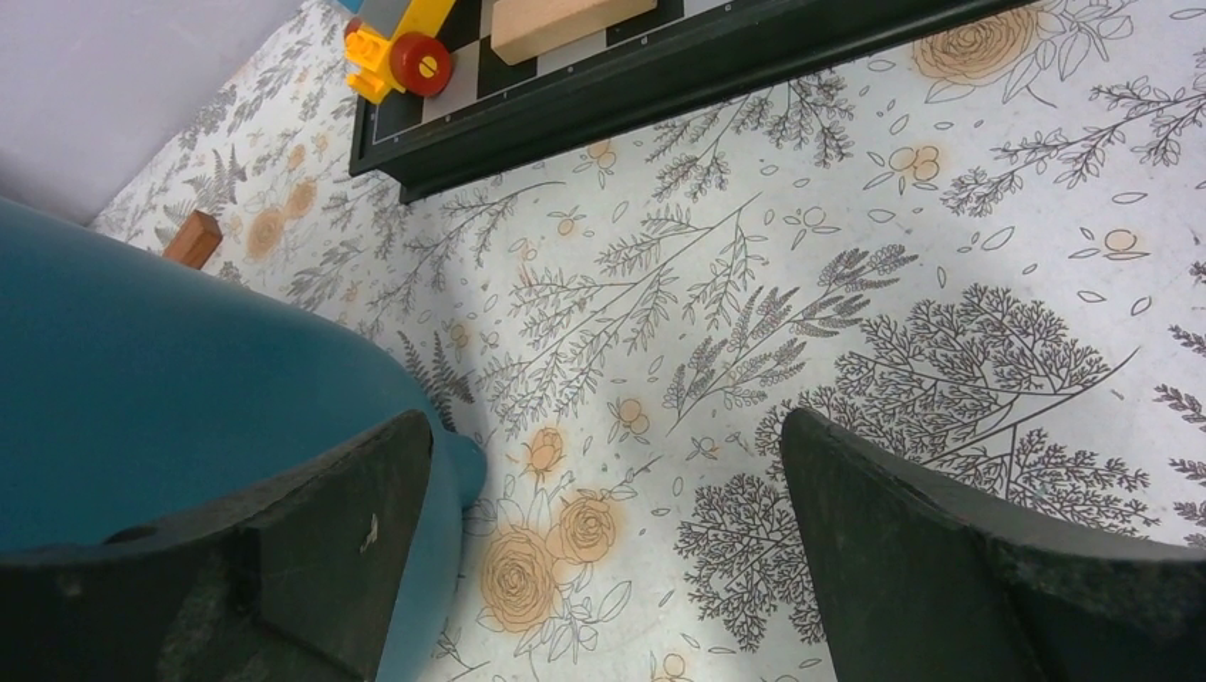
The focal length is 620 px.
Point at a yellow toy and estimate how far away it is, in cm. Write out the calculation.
Pixel: (404, 63)
Edges: (346, 51), (447, 51)
Size in the image = 447 − 346 = 101 px
True size ≈ 5.0 cm
Depth = focal length × true size ÷ size in the image = 620 × 5.0 ÷ 101 = 30.7 cm
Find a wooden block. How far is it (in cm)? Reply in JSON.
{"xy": [516, 27], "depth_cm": 26.9}
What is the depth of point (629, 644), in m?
0.235
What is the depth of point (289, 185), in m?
0.425
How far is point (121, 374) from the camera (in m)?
0.153
